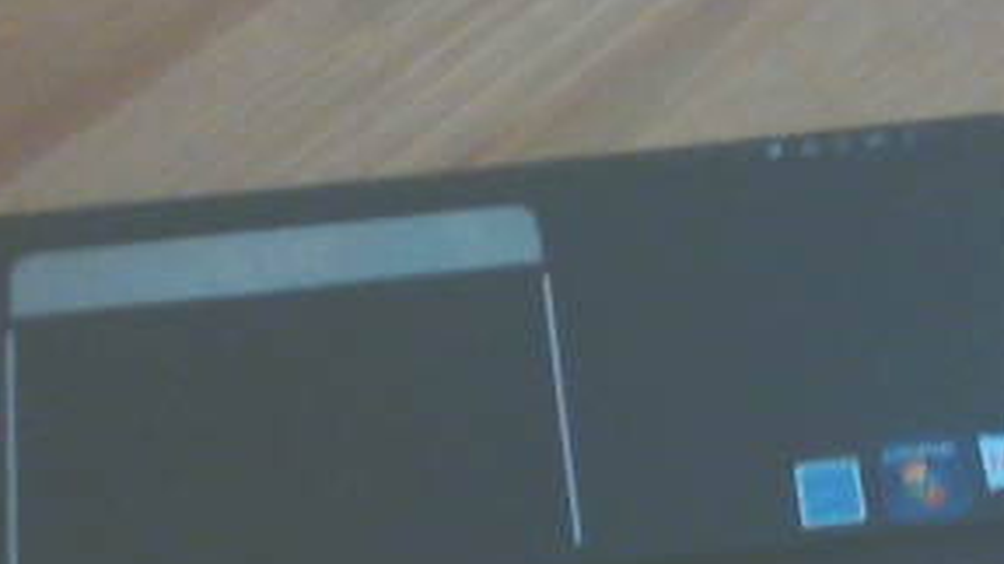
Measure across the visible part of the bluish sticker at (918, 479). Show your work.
True size ≈ 1.4 cm
Edges: (883, 479), (970, 479)
Size in the image = 970 − 883 = 87 px
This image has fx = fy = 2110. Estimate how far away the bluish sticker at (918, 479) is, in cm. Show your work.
Depth = focal length × true size / size in the image = 2110 × 1.4 / 87 = 34.0 cm
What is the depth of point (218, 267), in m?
0.34
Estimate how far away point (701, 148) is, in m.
0.35
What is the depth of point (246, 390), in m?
0.34
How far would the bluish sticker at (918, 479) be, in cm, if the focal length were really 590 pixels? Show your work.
Depth = focal length × true size / size in the image = 590 × 1.4 / 87 = 9.5 cm
